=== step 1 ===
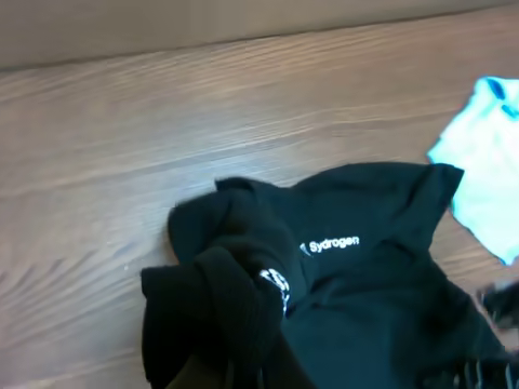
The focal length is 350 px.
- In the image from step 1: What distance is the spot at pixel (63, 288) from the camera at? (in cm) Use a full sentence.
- The camera's distance to the spot at pixel (63, 288) comes out to 40 cm.
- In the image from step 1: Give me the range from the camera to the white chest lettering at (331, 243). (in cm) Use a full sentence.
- The distance from the camera to the white chest lettering at (331, 243) is 45 cm.
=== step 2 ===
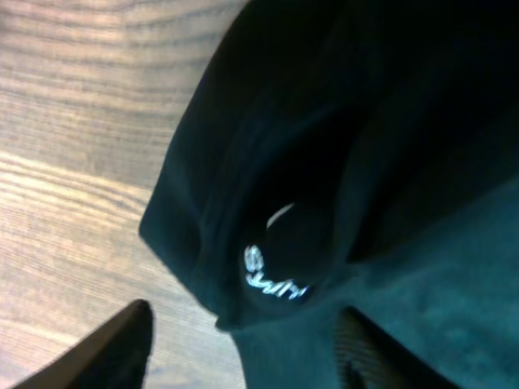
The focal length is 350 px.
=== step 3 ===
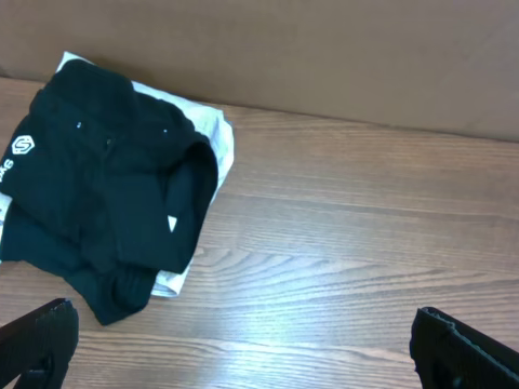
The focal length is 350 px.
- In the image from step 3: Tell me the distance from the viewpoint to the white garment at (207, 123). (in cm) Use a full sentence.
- Relative to the camera, the white garment at (207, 123) sits at a depth of 47 cm.
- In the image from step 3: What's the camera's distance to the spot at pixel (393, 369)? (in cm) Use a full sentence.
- The spot at pixel (393, 369) is at a depth of 49 cm.
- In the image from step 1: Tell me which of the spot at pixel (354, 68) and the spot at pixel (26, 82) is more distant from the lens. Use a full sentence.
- When the spot at pixel (354, 68) and the spot at pixel (26, 82) are compared by camera distance, the farther is the spot at pixel (354, 68).
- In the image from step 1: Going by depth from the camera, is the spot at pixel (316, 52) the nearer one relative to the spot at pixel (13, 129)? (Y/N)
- N
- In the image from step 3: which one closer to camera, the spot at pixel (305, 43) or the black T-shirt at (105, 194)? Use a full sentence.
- Of the spot at pixel (305, 43) and the black T-shirt at (105, 194), the lower depth value goes to the black T-shirt at (105, 194).
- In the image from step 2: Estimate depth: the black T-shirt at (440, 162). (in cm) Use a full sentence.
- The distance between the lens and the black T-shirt at (440, 162) is 13 cm.
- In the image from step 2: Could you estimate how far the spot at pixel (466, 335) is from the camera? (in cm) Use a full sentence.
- From the lens, the spot at pixel (466, 335) is about 17 cm away.
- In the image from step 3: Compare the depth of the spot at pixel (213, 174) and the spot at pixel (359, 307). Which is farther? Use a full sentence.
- Of the two, the spot at pixel (213, 174) and the spot at pixel (359, 307), the farther is the spot at pixel (359, 307).
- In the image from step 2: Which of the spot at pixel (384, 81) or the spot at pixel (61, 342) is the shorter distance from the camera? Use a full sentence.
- Looking at the spot at pixel (384, 81) and the spot at pixel (61, 342), what sits nearer the lens is the spot at pixel (384, 81).
